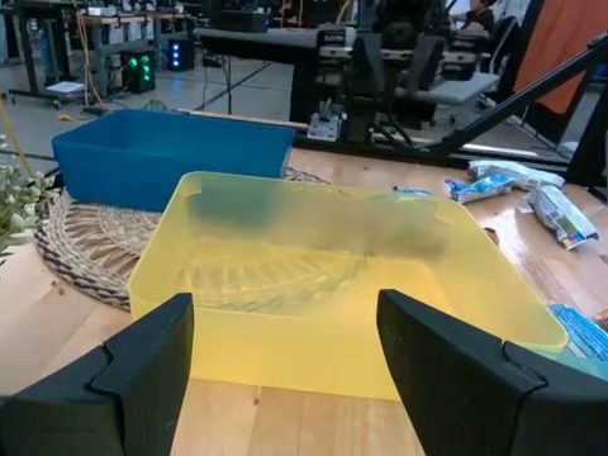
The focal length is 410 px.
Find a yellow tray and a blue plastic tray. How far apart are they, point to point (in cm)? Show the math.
Yellow tray: at (285, 251), depth: about 41.1 cm
Blue plastic tray: at (128, 153), depth: about 42.7 cm
Gap in the image plane: about 19.1 cm
Depth gap = 42.7 - 41.1 = 1.6 cm
Total distance = sqrt(gap in the image plane^2 + depth gap^2) = sqrt(19.1^2 + 1.6^2) = 19.2 cm
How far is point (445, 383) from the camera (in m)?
0.07
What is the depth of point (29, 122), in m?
3.79
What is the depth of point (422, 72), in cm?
46.0
